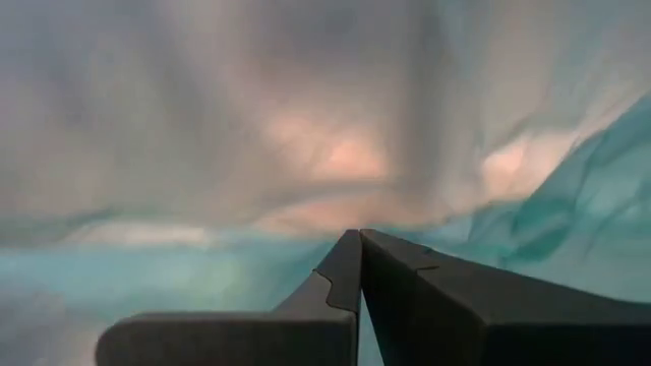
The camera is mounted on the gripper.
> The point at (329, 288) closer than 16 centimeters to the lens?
yes
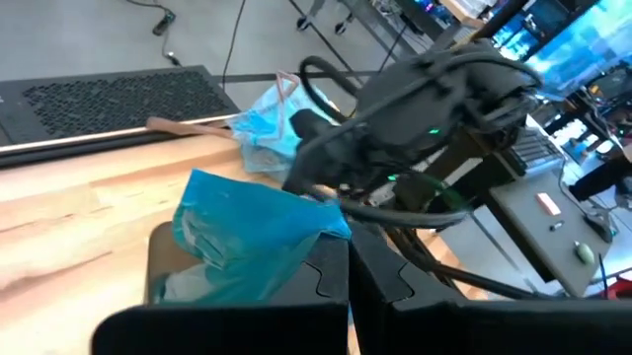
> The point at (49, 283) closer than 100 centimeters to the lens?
yes
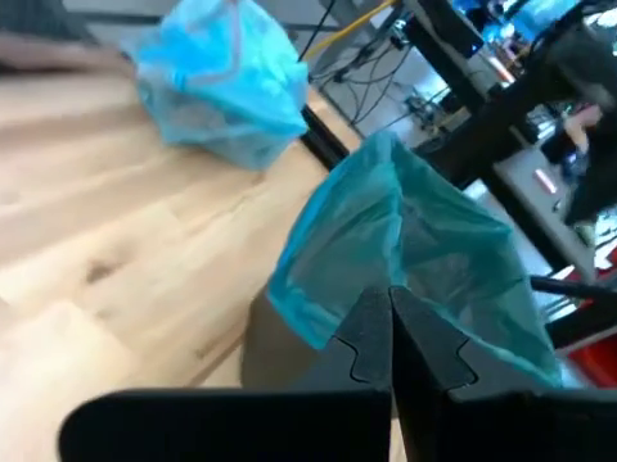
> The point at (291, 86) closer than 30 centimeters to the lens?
no
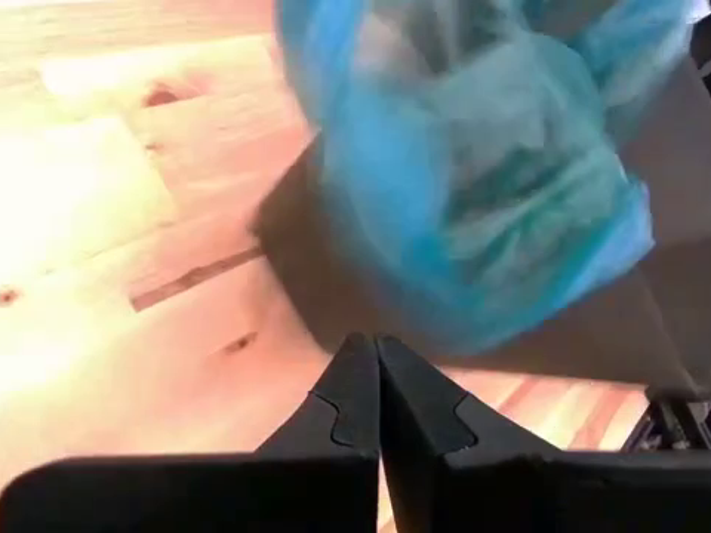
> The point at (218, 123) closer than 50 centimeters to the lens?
yes
